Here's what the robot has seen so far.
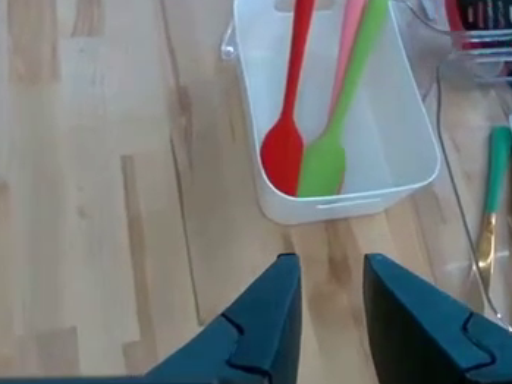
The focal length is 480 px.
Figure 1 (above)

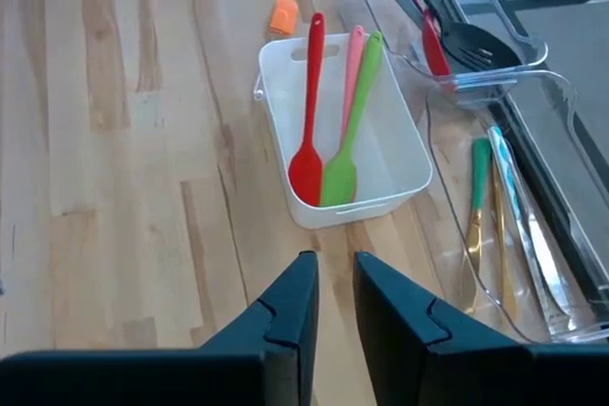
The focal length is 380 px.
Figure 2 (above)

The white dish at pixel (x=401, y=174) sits 32.0 cm from the gripper's fingertips.
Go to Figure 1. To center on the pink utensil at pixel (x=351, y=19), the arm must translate right.
